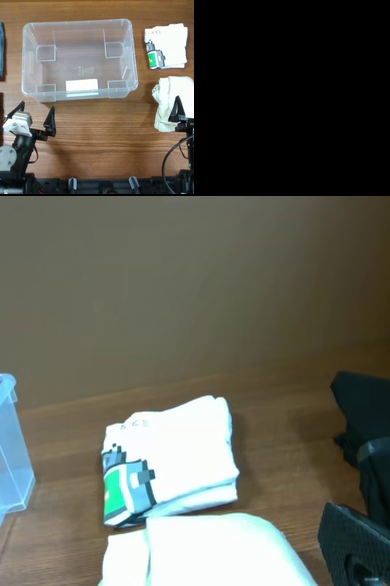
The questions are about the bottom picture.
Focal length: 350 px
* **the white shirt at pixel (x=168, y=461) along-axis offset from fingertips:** 0.23 m.
